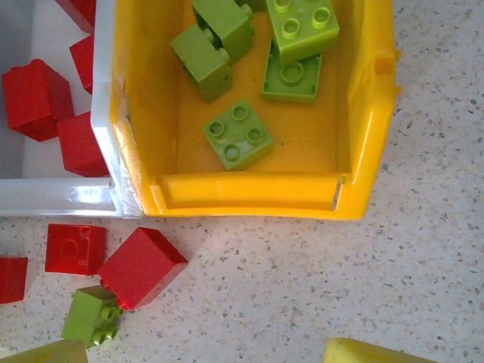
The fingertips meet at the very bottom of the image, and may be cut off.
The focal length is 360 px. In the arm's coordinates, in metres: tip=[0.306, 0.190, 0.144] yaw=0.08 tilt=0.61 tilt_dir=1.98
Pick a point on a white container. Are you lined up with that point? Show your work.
White container: at (32, 195)
Spot straight below the gripper: (252, 304)
Error right in the image ≈ -0.127 m
Error up in the image ≈ 0.068 m
Image right, in the arm's axes = (cos(yaw), sin(yaw)) = (cos(0.08), sin(0.08)) = (0.997, 0.080)
Image up, in the arm's axes = (-sin(yaw), cos(yaw)) = (-0.080, 0.997)
Move = error right × image right + error up × image up = -0.127 × (0.997, 0.080) + 0.068 × (-0.080, 0.997) = (-0.132, 0.058) m
Goal = tip + move = (0.306, 0.190) + (-0.132, 0.058) = (0.174, 0.248) m
Distance to move = √((-0.132)² + 0.058²) = 0.144 m
Lined up (within 0.02 m)? 0.144 ≥ 0.02, so no
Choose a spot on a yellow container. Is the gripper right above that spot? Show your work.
Yellow container: at (253, 195)
Spot straight below the gripper: (252, 304)
Error right in the image ≈ 0.006 m
Error up in the image ≈ 0.061 m
Image right, in the arm's axes = (cos(yaw), sin(yaw)) = (cos(0.08), sin(0.08)) = (0.997, 0.080)
Image up, in the arm's axes = (-sin(yaw), cos(yaw)) = (-0.080, 0.997)
Move = error right × image right + error up × image up = 0.006 × (0.997, 0.080) + 0.061 × (-0.080, 0.997) = (0.001, 0.061) m
Goal = tip + move = (0.306, 0.190) + (0.001, 0.061) = (0.307, 0.251) m
Distance to move = √(0.001² + 0.061²) = 0.061 m
Lined up (within 0.02 m)? 0.061 ≥ 0.02, so no
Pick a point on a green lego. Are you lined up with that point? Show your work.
Green lego: at (92, 315)
Spot straight below the gripper: (252, 304)
Error right in the image ≈ -0.092 m
Error up in the image ≈ -0.004 m
Image right, in the arm's axes = (cos(yaw), sin(yaw)) = (cos(0.08), sin(0.08)) = (0.997, 0.080)
Image up, in the arm's axes = (-sin(yaw), cos(yaw)) = (-0.080, 0.997)
Move = error right × image right + error up × image up = -0.092 × (0.997, 0.080) + (-0.004) × (-0.080, 0.997) = (-0.091, -0.011) m
Goal = tip + move = (0.306, 0.190) + (-0.091, -0.011) = (0.215, 0.179) m
Distance to move = √((-0.091)² + (-0.011)²) = 0.092 m
Lined up (within 0.02 m)? 0.092 ≥ 0.02, so no
